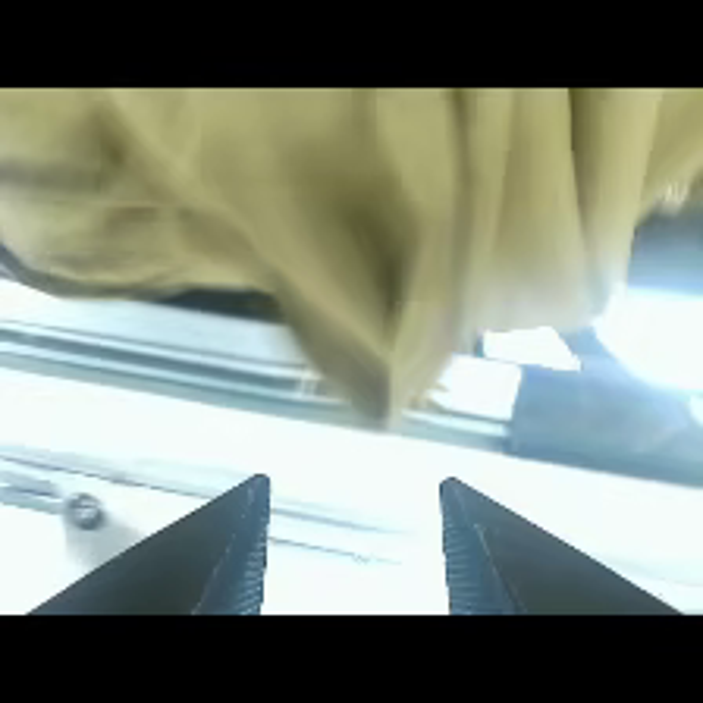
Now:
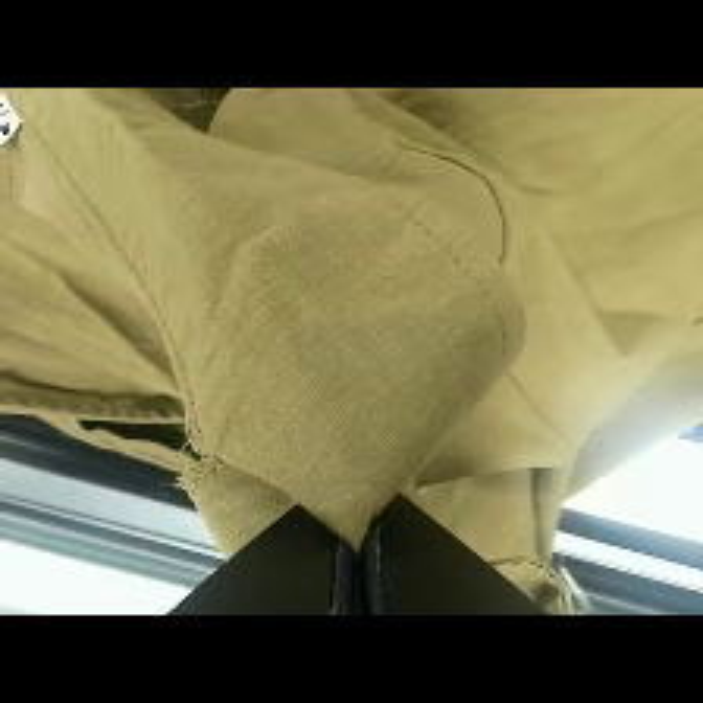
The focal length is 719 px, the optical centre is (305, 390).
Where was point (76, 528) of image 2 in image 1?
[55, 346]
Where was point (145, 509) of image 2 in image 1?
[127, 312]
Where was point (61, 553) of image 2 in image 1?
[44, 379]
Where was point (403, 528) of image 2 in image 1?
on the gripper
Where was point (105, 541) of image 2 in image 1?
[89, 358]
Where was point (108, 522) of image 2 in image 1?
[88, 334]
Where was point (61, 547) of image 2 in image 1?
[43, 371]
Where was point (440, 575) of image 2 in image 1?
on the gripper
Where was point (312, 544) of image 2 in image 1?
on the gripper
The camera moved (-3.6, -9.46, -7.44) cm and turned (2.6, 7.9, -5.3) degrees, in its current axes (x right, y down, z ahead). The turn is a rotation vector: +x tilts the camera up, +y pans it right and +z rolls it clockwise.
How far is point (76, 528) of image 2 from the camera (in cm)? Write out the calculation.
In image 1: (55, 346)
Lens distortion: small
Without the rotation = (55, 346) rotated by (-2.6, -7.9, 5.3) degrees = (-57, 348)
Disparity in y = 348 − 528 = -180 px
Pixels from centre = 348 − 390 = -42 px
Depth = (focal length × move down − pixels from centre × move ahead) / disparity = (719 × (-9.46) − (-42) × (-7.44)) / (-180) = (-6801.74 − 312.48) / (-180) = -7114.22 / (-180) = 39.5 cm
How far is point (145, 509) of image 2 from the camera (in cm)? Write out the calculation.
In image 1: (127, 312)
Lens distortion: small
Without the rotation = (127, 312) rotated by (-2.6, -7.9, 5.3) degrees = (26, 321)
Disparity in y = 321 − 509 = -188 px
Pixels from centre = 321 − 390 = -69 px
Depth = (focal length × move down − pixels from centre × move ahead) / disparity = (719 × (-9.46) − (-69) × (-7.44)) / (-188) = (-6801.74 − 513.36) / (-188) = -7315.1 / (-188) = 38.9 cm
